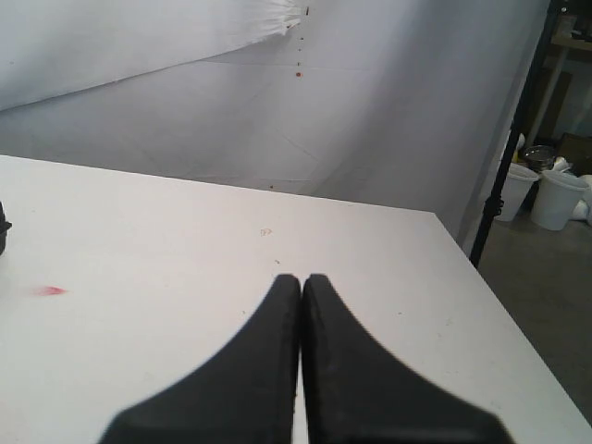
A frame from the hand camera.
Prompt: Checking: how far is the point at (264,114) from my camera right now? I need it in cm.
Response: 94.4

Prompt: the depth at the point at (252,387)? I need it in cm.
Response: 6.5

Prompt: Using depth, how far is the point at (39,320) from the point at (456,268)? I need it in cm.
Response: 47.2

